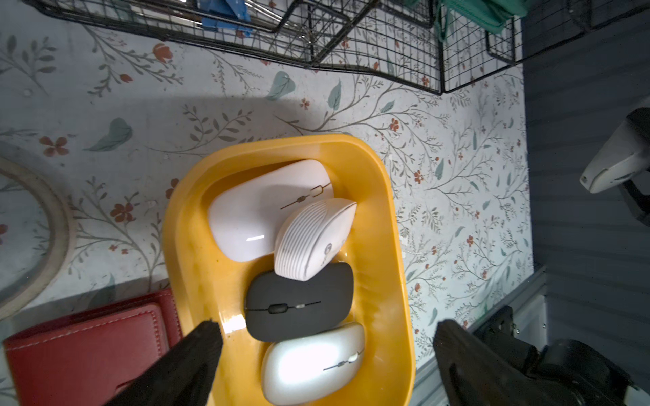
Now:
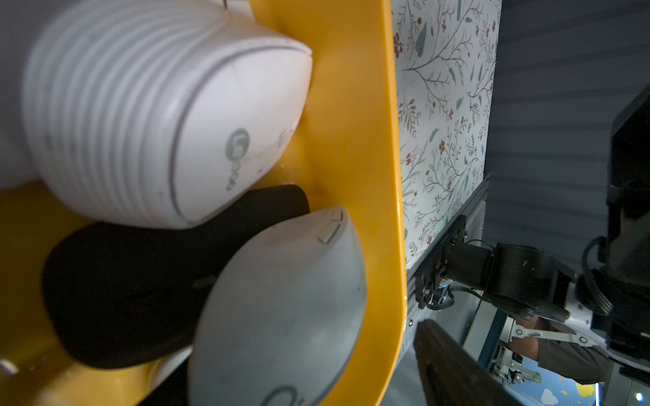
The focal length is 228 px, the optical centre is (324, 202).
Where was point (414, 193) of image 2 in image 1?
[443, 278]
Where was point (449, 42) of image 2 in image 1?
[467, 165]
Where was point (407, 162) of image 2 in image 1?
[433, 253]
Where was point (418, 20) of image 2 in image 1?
[436, 158]
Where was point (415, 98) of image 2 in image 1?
[437, 206]
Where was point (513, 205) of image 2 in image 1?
[579, 304]
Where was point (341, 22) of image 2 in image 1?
[371, 194]
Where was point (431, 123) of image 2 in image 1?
[455, 222]
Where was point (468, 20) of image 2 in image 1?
[487, 146]
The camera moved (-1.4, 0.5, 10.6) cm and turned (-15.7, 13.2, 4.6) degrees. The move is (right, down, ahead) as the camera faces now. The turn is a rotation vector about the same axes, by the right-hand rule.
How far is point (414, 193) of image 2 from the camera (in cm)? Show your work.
Same point in image 1: (443, 278)
Lens distortion: small
Without the rotation = (443, 278) rotated by (15.7, -13.2, -4.6) degrees = (381, 203)
Shift in x = 381 − 414 = -33 px
Pixels from centre = 381 − 324 = 57 px
Depth = (focal length × move right − pixels from centre × move ahead) ÷ shift = (228 × (-1.4) − 57 × 10.6) ÷ (-33) = (-319.2 − 604.2) ÷ (-33) = -923.4 ÷ (-33) = 28.0 cm
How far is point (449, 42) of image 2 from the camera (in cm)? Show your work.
Same point in image 1: (467, 165)
Lens distortion: small, but non-square pixels can throw off triangulation
Depth by eye ≈ 27.2 cm
